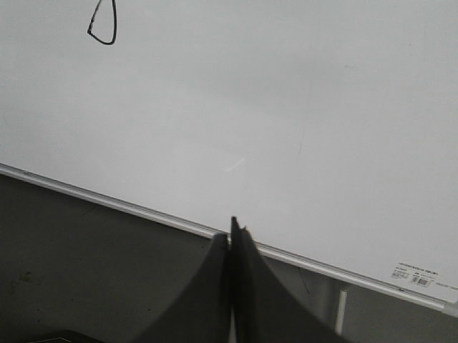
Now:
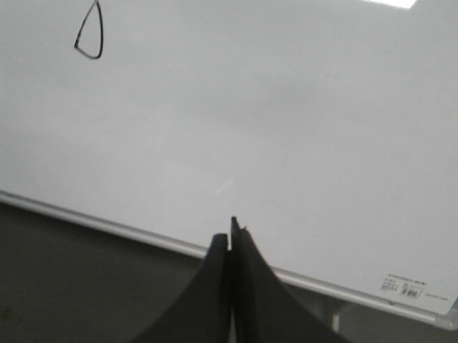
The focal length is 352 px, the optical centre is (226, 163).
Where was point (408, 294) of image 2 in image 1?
[419, 282]
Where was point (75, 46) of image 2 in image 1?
[88, 32]
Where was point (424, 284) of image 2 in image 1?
[435, 273]
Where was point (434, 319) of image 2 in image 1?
[443, 307]
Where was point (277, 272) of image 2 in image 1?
[285, 256]
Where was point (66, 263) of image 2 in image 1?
[84, 234]
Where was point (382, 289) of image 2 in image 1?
[392, 276]
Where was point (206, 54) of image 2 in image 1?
[221, 40]
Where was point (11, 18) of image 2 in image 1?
[24, 1]
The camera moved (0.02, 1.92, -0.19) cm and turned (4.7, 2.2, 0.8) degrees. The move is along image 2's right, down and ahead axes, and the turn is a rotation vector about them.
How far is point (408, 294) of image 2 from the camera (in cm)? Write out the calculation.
Same point in image 1: (419, 282)
Lens distortion: small
Without the rotation = (419, 282) rotated by (-4.7, -2.2, -0.8) degrees = (409, 310)
Parallax in y = 310 - 294 = 16 px
Pixels from centre = 310 - 163 = 147 px
Depth = (focal length * move down - pixels from centre * move ahead) / parallax = (352 * 1.92 - 147 * (-0.19)) / 16 = (675.84 - (-27.93)) / 16 = 703.77 / 16 = 44.0 cm
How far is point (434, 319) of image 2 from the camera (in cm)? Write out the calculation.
Same point in image 1: (443, 307)
Lens distortion: small
Without the rotation = (443, 307) rotated by (-4.7, -2.2, -0.8) degrees = (435, 335)
Parallax in y = 335 - 319 = 16 px
Pixels from centre = 335 - 163 = 172 px
Depth = (focal length * move down - pixels from centre * move ahead) / parallax = (352 * 1.92 - 172 * (-0.19)) / 16 = (675.84 - (-32.68)) / 16 = 708.52 / 16 = 44.3 cm
